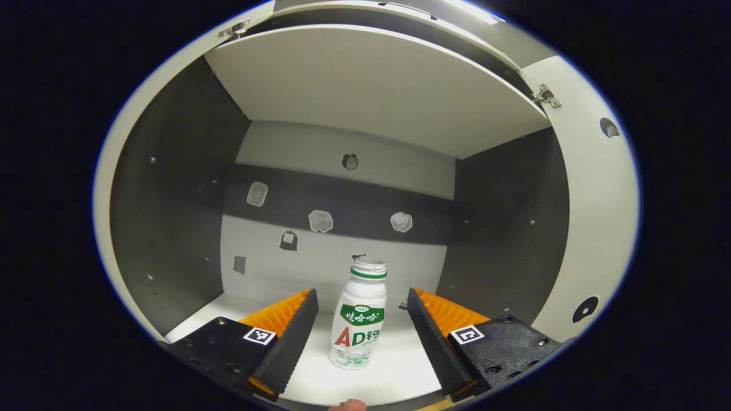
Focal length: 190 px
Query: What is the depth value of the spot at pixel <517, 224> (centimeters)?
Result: roughly 20.5 cm
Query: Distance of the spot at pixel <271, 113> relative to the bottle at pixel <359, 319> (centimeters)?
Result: roughly 40.3 cm
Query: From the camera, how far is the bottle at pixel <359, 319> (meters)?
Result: roughly 0.155 m
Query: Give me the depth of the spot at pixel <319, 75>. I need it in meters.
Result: roughly 0.172 m
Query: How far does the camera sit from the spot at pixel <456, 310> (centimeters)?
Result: roughly 9.5 cm
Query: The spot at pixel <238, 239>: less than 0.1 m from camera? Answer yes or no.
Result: no
